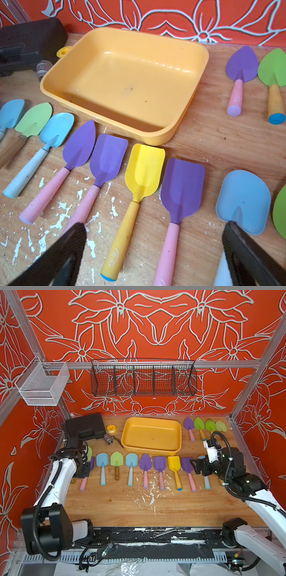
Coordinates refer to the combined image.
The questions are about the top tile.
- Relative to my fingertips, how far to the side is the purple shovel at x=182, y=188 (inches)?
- Estimate: 1.9 inches to the right.
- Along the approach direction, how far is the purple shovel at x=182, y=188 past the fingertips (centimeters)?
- 15.6 centimeters along the approach axis.
